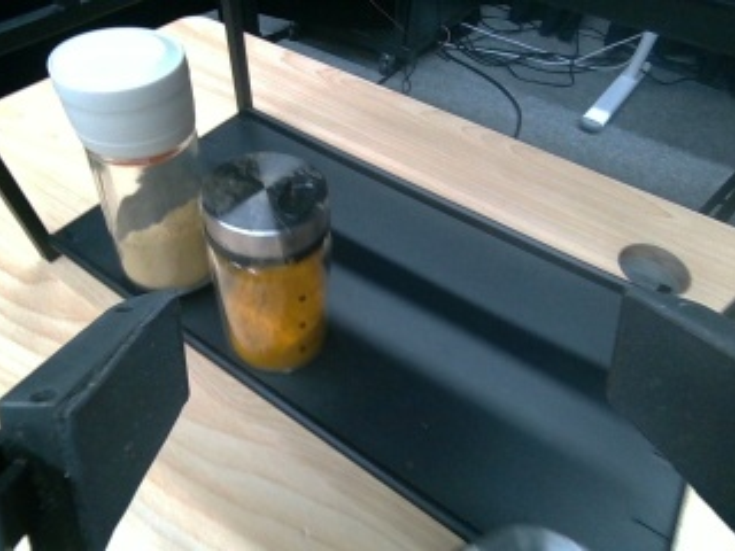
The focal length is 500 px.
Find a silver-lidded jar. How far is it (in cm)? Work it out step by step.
Position in the image: (265, 189)
Endpoints: (212, 261), (327, 261)
Size in pixels = 327 - 212 = 115 px
True size ≈ 4.8 cm
Distance from the camera = focal length * true size / size in pixels = 500 * 4.8 / 115 = 20.9 cm
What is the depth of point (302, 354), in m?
0.256
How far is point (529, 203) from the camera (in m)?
0.388
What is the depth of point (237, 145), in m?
0.399
